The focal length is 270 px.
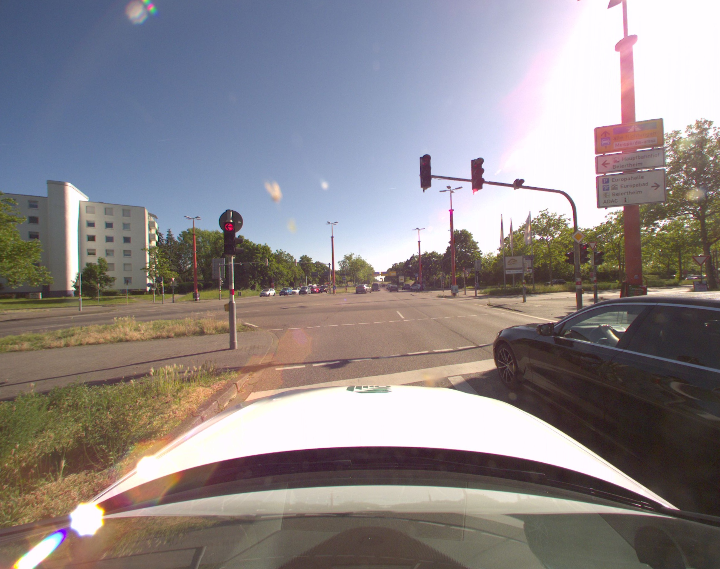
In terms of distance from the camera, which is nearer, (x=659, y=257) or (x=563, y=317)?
(x=563, y=317)

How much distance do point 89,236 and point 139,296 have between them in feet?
66.3

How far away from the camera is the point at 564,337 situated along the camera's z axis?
2.86m

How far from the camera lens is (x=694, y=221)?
88.2 ft

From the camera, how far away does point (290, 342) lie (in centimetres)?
751

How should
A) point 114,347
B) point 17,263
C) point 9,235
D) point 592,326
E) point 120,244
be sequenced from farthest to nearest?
point 120,244, point 9,235, point 17,263, point 114,347, point 592,326

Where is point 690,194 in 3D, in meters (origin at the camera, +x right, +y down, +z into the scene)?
(31.23, -8.42, 25.88)

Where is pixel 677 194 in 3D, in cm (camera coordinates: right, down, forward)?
(2574, -719, 2224)

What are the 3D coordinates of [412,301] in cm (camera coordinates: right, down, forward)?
(417, 159, 2356)

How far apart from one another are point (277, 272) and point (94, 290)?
37802mm

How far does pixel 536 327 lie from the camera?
2.97 meters

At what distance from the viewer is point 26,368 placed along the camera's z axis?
557 centimetres

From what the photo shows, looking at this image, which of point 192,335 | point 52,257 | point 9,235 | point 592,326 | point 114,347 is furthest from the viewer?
point 52,257

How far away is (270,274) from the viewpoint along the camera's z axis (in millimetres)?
73219

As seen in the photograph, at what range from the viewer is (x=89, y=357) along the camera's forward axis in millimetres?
6553

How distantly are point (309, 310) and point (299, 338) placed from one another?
9.00m

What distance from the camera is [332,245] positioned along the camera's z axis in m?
48.3

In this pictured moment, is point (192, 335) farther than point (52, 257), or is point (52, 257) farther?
point (52, 257)

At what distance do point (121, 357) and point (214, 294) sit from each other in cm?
5264

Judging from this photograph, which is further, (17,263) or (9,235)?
(9,235)

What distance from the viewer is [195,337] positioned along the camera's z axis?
872cm

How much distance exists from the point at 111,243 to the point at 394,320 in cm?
6832

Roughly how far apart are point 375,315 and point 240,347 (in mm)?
7744
